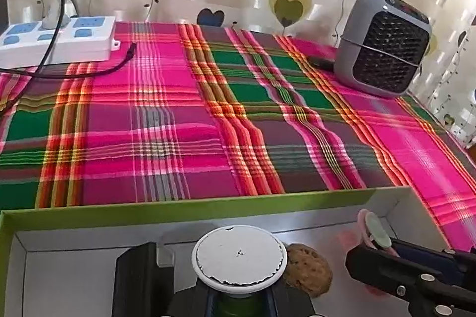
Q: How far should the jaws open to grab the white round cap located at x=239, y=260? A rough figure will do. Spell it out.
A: Three centimetres
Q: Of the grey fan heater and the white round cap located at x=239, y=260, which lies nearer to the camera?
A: The white round cap
